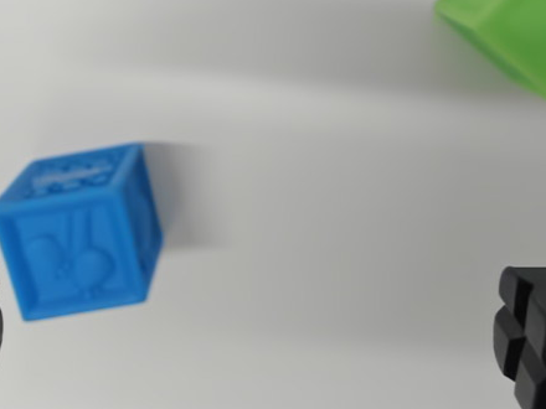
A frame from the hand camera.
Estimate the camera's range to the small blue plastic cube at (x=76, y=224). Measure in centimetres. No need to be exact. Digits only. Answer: 26
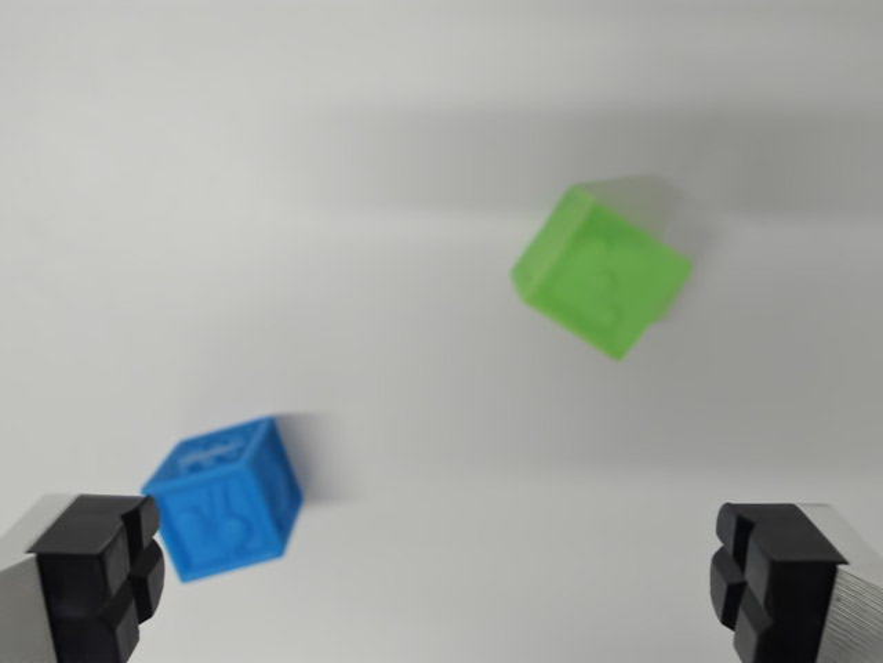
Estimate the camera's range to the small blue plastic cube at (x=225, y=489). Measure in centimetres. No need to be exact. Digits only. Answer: 34
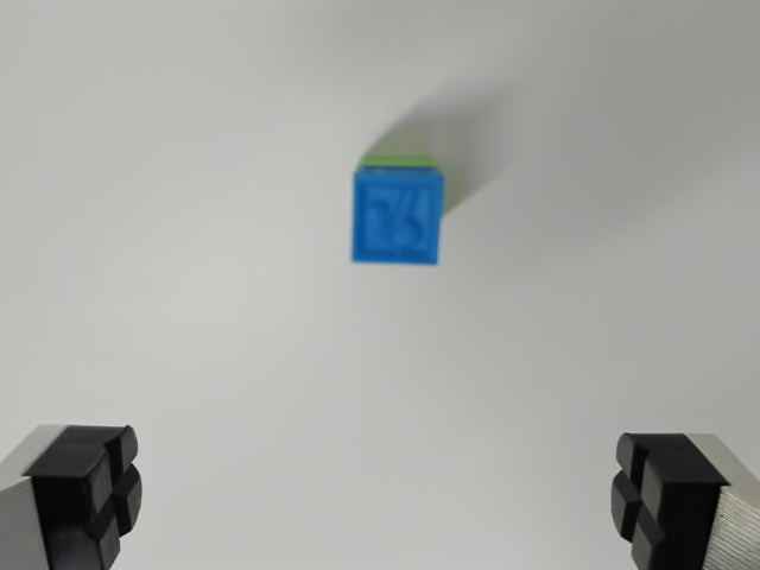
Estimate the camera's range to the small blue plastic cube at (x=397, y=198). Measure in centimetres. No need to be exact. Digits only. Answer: 36
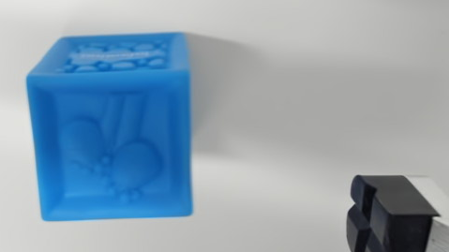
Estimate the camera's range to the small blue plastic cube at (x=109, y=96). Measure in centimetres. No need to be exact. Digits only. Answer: 16
